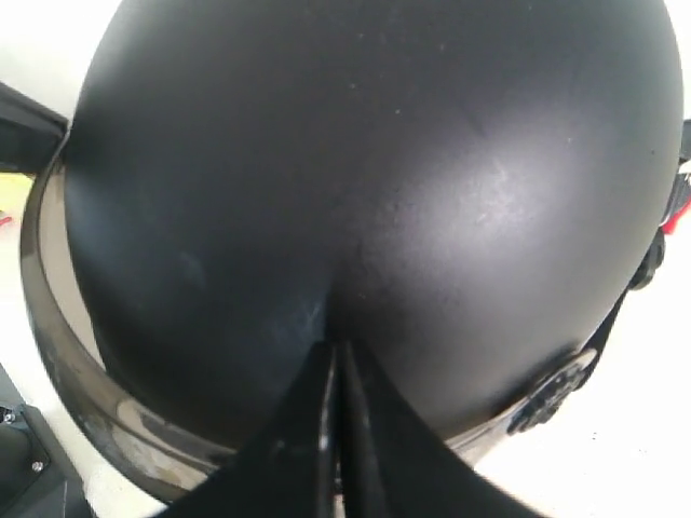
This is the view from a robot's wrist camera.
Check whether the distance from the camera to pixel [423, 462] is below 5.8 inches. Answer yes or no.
yes
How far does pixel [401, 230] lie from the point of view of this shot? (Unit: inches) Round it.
5 inches
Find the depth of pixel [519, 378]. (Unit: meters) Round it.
0.13 meters
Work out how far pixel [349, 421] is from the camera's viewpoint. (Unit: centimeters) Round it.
9 centimeters
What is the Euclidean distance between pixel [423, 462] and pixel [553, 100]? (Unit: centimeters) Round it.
9 centimeters
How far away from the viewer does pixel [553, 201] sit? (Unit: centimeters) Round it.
12 centimeters
